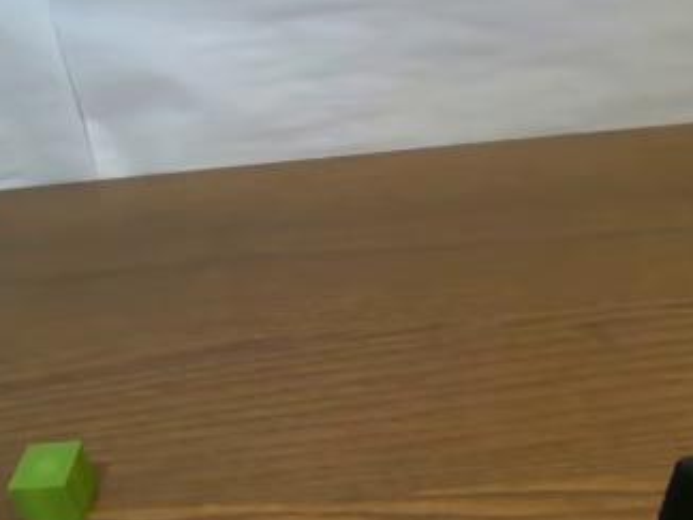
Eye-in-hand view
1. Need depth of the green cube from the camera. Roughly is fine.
about 32cm
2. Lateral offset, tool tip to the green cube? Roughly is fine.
left 12cm
